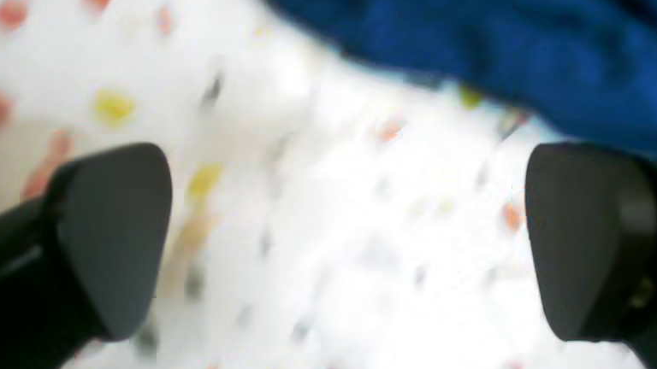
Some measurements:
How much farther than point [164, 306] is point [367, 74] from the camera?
27 mm
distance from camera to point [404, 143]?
175 mm
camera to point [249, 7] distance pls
160 mm
